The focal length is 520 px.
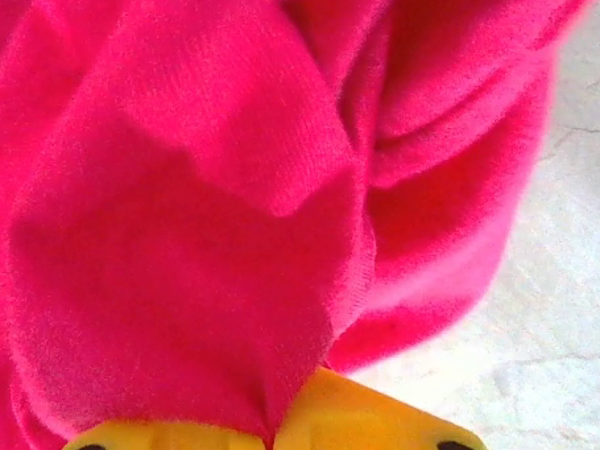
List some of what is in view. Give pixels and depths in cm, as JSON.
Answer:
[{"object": "red cloth", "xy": [194, 203], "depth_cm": 9.3}]

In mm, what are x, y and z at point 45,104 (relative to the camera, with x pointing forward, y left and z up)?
(114, 59, 28)

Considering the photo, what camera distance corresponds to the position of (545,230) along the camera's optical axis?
0.190m

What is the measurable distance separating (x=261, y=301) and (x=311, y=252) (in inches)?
0.55

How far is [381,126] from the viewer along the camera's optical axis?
0.123 m

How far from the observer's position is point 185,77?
87mm

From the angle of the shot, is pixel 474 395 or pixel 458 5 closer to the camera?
pixel 458 5

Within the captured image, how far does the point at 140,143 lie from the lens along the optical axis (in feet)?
0.292

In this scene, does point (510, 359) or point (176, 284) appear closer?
point (176, 284)

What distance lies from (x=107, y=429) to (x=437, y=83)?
96 mm

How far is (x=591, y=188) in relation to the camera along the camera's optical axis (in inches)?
7.57

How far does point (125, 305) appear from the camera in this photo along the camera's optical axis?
0.265 feet

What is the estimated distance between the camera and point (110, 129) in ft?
0.286

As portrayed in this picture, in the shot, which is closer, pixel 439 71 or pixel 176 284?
pixel 176 284

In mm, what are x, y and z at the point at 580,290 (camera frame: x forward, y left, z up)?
(195, -101, -23)

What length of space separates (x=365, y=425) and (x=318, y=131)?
0.051 metres

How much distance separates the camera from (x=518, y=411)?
194 millimetres

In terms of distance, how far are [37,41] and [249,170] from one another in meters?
0.062
